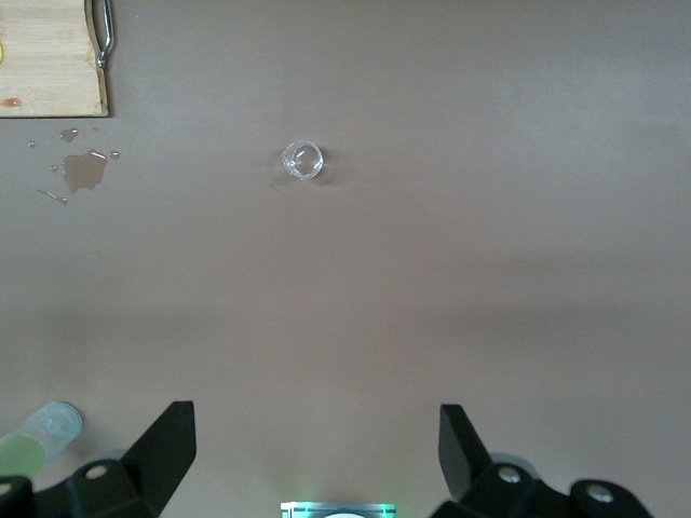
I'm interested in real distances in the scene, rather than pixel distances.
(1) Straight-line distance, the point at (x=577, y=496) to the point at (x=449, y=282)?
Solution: The straight-line distance between the point at (x=577, y=496) and the point at (x=449, y=282) is 21.0 in.
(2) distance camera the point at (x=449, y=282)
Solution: In this image, the depth of the point at (x=449, y=282) is roughly 24.4 in.
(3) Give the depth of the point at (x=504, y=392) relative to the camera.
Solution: The camera is separated from the point at (x=504, y=392) by 26.0 in.
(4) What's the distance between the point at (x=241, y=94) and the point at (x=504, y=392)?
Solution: Measured point to point, the point at (x=241, y=94) and the point at (x=504, y=392) are 23.4 in apart.
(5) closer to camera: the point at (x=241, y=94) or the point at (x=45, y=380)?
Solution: Between the point at (x=241, y=94) and the point at (x=45, y=380), the one that comes first in depth is the point at (x=241, y=94).
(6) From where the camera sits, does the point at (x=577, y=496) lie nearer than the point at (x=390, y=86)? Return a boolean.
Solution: true
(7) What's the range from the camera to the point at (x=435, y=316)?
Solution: The z-distance from the camera to the point at (x=435, y=316) is 24.9 in.
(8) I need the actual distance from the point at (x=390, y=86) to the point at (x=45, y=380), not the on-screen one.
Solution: Taking depth into account, the point at (x=390, y=86) and the point at (x=45, y=380) are 27.5 in apart.
